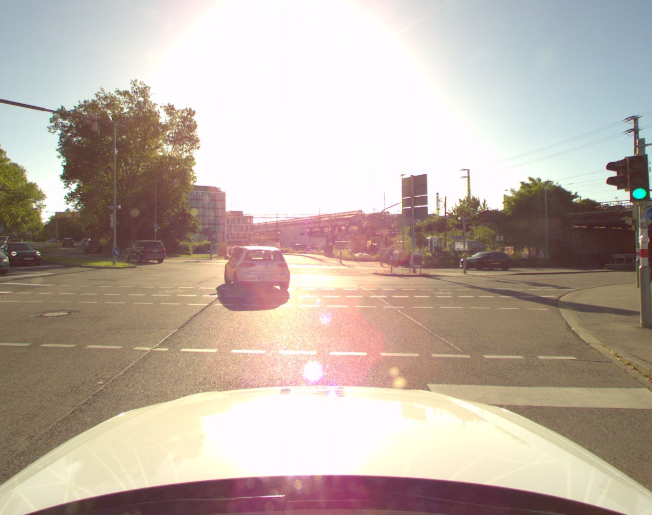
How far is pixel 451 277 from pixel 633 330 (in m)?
14.0

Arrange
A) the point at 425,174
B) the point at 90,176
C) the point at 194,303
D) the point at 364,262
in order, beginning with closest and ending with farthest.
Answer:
the point at 194,303 → the point at 425,174 → the point at 364,262 → the point at 90,176

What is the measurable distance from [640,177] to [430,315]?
4.43 meters

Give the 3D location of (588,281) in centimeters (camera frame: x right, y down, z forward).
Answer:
(1210, 108, 1893)

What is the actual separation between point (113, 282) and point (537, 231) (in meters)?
45.4

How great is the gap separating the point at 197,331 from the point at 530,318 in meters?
6.63

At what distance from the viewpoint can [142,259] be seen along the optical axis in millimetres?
30083

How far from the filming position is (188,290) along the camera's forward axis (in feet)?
40.9

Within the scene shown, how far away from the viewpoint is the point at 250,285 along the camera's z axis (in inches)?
476

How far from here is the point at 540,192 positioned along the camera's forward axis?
150 ft

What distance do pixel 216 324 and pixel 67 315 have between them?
340 cm

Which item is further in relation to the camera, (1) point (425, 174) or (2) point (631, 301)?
(1) point (425, 174)

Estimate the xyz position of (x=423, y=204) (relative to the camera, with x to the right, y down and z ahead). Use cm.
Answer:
(566, -313, 2332)

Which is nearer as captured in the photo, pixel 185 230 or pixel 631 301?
pixel 631 301

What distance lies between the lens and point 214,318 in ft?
25.7

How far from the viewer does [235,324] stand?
7266 mm

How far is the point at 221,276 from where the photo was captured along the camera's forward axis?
18.0 metres

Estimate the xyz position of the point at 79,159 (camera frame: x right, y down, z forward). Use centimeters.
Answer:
(-2673, -1052, 4065)

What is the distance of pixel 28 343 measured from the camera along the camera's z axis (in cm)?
574

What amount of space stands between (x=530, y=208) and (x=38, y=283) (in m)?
48.1

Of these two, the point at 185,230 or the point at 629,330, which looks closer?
the point at 629,330

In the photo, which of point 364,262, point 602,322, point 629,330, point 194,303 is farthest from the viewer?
point 364,262

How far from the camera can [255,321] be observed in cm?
749
